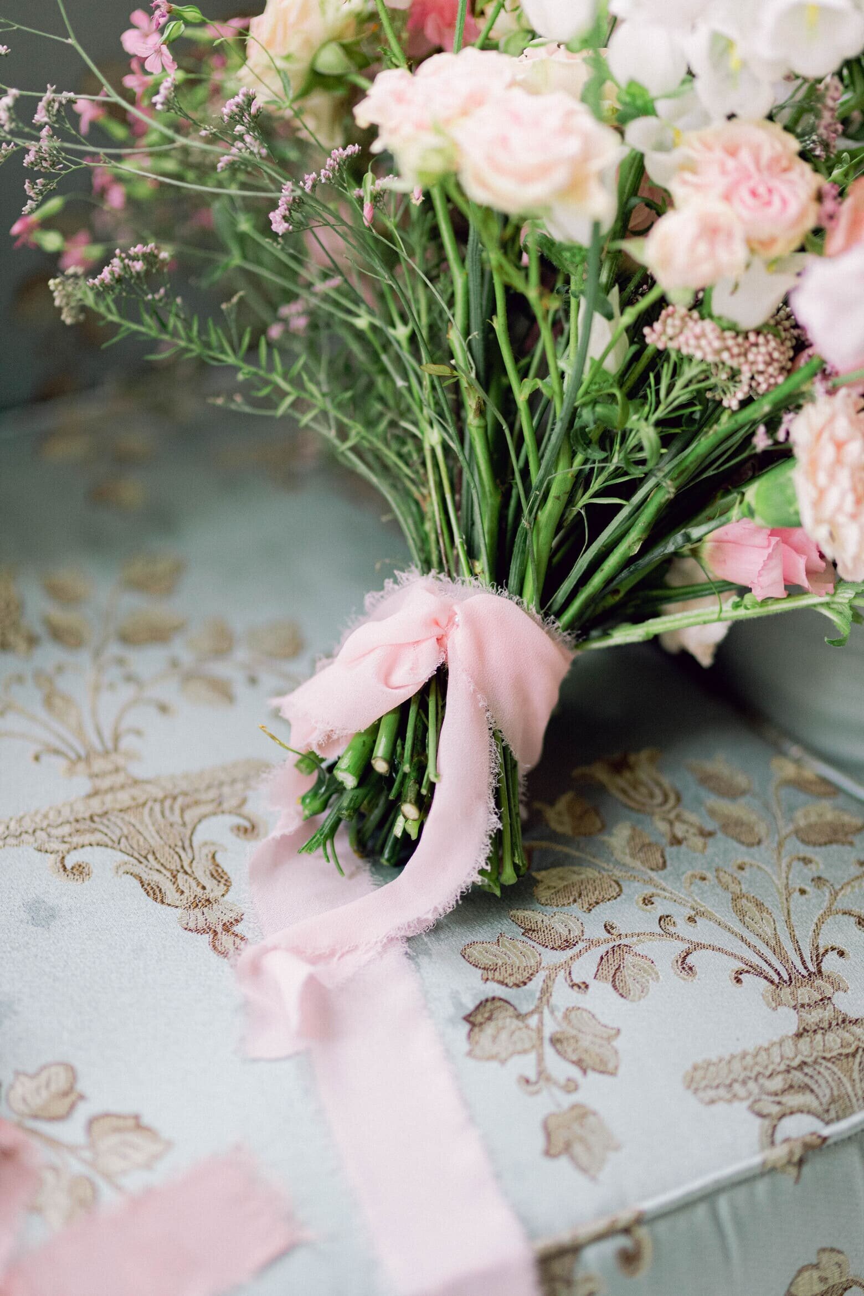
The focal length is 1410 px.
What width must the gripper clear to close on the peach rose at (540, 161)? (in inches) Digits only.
2.0

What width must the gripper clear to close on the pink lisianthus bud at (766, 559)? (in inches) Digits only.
1.0

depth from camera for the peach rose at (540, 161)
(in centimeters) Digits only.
41.1

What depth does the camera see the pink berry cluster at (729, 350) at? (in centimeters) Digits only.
46.5

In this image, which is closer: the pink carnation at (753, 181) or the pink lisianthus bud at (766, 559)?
pink carnation

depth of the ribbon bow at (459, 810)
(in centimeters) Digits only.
53.9

